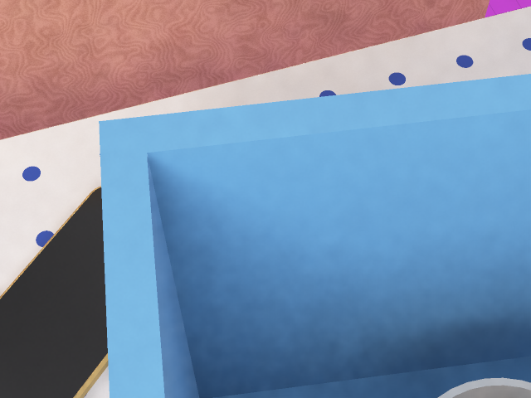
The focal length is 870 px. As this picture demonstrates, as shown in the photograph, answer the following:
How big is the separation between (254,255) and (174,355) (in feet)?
0.188

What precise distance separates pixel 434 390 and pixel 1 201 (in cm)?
26.7

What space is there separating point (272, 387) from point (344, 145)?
0.207m

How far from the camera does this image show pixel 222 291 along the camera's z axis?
0.343 metres

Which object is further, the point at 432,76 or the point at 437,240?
the point at 432,76

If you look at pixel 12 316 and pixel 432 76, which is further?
pixel 432 76

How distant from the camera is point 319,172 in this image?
0.919 feet

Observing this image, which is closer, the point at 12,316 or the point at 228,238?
the point at 228,238

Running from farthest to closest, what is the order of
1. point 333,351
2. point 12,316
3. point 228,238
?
1. point 12,316
2. point 333,351
3. point 228,238

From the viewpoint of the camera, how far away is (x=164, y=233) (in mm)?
300

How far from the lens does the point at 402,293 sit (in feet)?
1.206

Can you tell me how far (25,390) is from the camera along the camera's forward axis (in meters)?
0.441

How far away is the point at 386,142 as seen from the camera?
271mm

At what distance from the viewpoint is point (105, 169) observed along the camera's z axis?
25.6 centimetres

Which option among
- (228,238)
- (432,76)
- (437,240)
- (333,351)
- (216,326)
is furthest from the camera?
(432,76)

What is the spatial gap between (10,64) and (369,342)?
0.397 metres

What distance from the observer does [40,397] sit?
0.439 meters

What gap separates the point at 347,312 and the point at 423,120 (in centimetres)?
13.3

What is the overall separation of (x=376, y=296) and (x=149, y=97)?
433 millimetres

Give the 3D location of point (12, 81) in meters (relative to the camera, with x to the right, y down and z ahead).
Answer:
(-0.199, -0.092, 0.686)

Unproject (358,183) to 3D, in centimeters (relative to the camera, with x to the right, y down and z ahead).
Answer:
(3.1, -0.5, 28.9)

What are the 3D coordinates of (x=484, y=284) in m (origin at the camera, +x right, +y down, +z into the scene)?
(0.093, 0.036, 0.371)

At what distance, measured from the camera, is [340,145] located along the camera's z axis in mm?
269
